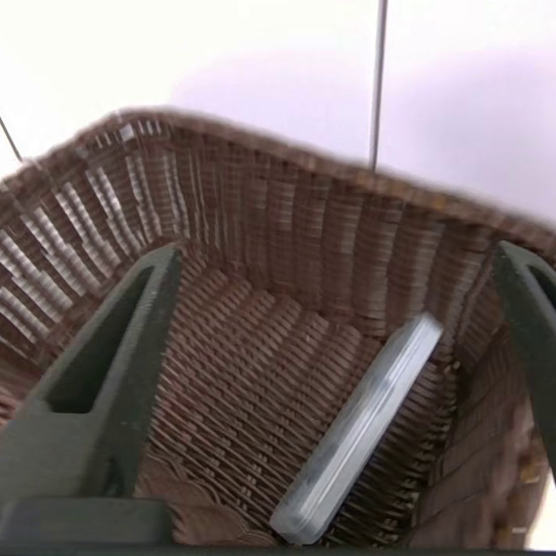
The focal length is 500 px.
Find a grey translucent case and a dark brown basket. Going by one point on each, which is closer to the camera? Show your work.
Grey translucent case: at (360, 432), depth ≈ 23.3 cm
Dark brown basket: at (256, 200), depth ≈ 31.4 cm
Depths: 23.3 < 31.4
Closer to the camera: grey translucent case
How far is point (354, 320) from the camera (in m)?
0.32
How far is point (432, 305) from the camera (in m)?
0.28
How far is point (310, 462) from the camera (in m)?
0.23
